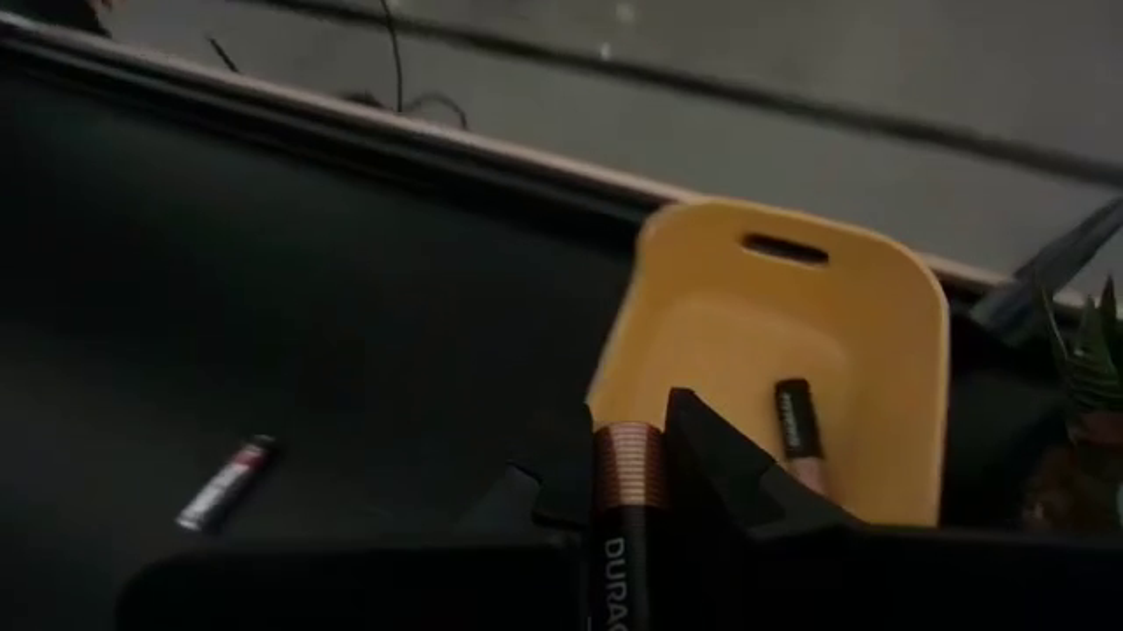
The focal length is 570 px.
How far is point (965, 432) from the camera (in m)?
0.23
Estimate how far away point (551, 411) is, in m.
0.25
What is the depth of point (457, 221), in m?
0.29
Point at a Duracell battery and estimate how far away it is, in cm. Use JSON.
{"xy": [629, 540], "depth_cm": 9.1}
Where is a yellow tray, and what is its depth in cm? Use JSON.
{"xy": [778, 295], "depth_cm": 23.3}
